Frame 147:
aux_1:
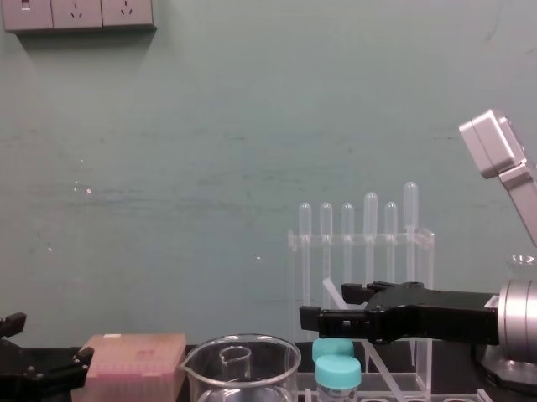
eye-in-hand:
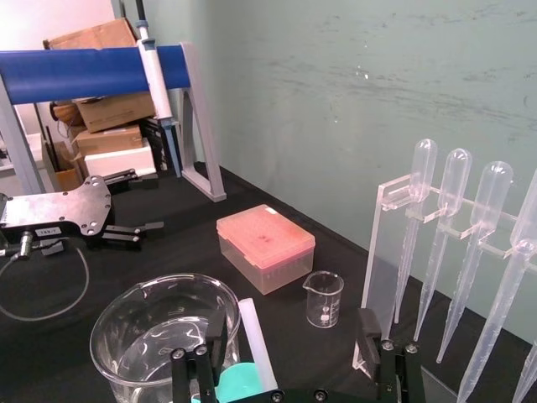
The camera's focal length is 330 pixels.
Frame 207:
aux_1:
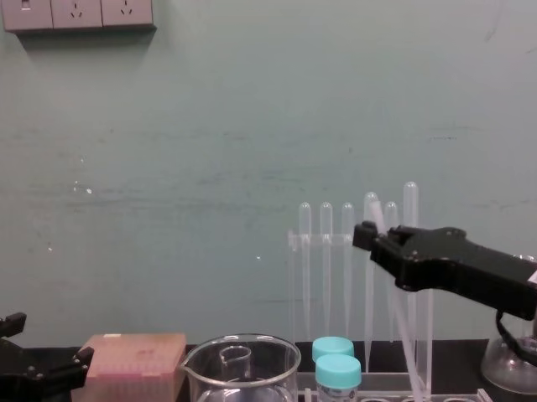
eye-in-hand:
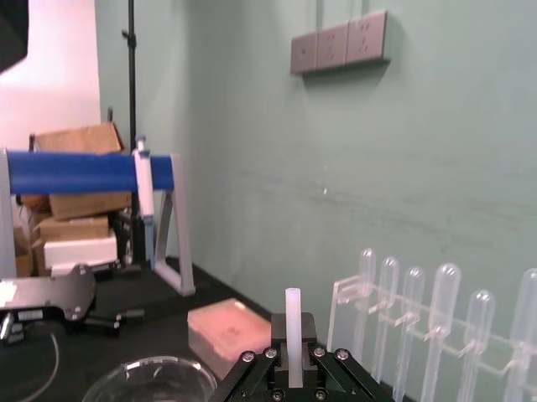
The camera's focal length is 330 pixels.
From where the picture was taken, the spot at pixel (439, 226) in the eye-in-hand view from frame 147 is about 8.4 inches away.
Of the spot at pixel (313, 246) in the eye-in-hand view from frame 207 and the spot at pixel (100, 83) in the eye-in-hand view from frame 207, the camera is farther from the spot at pixel (100, 83) in the eye-in-hand view from frame 207.
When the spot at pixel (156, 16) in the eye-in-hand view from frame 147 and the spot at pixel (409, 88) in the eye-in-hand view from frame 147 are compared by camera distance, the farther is the spot at pixel (156, 16) in the eye-in-hand view from frame 147.
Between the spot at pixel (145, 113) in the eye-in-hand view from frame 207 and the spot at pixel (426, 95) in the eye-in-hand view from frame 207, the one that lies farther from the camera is the spot at pixel (145, 113) in the eye-in-hand view from frame 207.
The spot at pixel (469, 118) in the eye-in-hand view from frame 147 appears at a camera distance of 22.2 inches.
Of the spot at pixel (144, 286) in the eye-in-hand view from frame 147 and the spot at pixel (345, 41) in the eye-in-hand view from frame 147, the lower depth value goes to the spot at pixel (144, 286) in the eye-in-hand view from frame 147.
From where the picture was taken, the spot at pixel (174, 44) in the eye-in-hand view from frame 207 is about 54.8 inches away.
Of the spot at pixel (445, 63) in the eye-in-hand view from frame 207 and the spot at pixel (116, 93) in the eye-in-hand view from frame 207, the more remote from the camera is the spot at pixel (116, 93) in the eye-in-hand view from frame 207.
